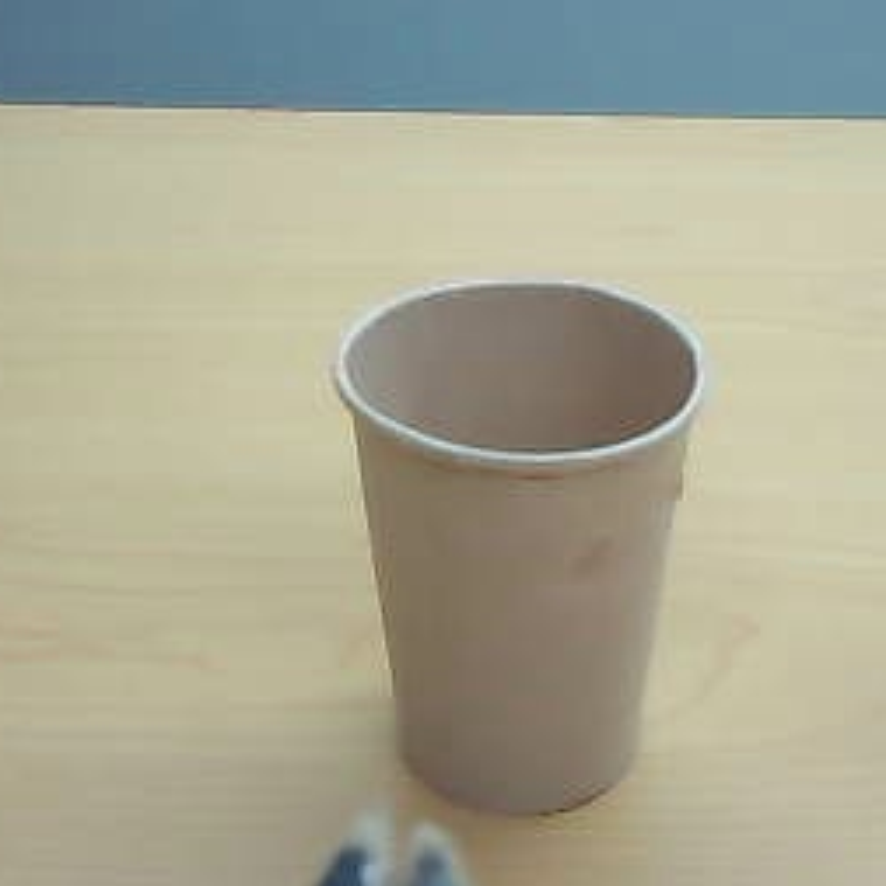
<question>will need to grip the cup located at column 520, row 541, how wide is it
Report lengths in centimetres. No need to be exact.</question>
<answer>6 centimetres</answer>
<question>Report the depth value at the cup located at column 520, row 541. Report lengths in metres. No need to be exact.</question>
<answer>0.29 metres</answer>
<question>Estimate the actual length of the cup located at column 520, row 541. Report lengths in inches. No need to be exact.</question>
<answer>4 inches</answer>
